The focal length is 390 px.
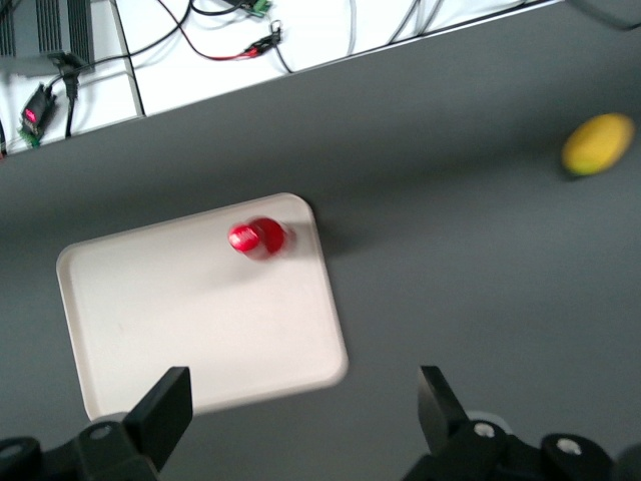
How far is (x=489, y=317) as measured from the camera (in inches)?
20.57

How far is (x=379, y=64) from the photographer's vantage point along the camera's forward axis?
21.34 inches

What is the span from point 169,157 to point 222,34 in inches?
7.84

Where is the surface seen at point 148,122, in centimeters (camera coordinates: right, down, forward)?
(-25.6, -17.2, 55.7)

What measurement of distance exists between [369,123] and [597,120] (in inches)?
11.60

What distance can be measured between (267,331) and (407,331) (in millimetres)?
192

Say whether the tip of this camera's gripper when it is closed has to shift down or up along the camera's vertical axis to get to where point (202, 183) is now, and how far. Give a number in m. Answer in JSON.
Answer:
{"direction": "up", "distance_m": 0.135}

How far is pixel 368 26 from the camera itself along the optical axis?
55.1cm

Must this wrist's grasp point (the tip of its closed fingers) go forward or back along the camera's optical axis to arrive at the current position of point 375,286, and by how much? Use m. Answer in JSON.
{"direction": "forward", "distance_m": 0.377}

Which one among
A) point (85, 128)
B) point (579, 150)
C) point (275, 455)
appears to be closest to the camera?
point (579, 150)

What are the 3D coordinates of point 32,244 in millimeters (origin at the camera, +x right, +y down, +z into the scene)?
(-430, 4, 561)

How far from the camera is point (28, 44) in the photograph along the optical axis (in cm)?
52.2

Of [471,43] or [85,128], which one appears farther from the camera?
[85,128]

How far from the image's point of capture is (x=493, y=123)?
1.742 feet

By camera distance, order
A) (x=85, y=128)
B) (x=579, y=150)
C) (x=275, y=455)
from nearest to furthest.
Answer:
1. (x=579, y=150)
2. (x=275, y=455)
3. (x=85, y=128)

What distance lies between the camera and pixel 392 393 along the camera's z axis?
526mm

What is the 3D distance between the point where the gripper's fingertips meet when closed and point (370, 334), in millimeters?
389

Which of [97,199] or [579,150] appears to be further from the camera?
[97,199]

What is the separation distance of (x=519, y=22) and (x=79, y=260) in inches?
28.04

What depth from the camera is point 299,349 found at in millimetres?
534

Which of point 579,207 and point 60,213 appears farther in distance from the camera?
point 60,213

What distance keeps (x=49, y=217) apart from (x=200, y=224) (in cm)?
22.8

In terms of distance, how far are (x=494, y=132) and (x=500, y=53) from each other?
0.113m

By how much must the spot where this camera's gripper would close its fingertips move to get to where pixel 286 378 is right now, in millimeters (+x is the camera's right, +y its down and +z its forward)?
(-43, 137, 379)

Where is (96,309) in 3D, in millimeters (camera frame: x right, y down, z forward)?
(-330, 98, 553)

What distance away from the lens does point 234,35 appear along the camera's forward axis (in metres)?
0.564

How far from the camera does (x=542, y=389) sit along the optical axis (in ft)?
1.692
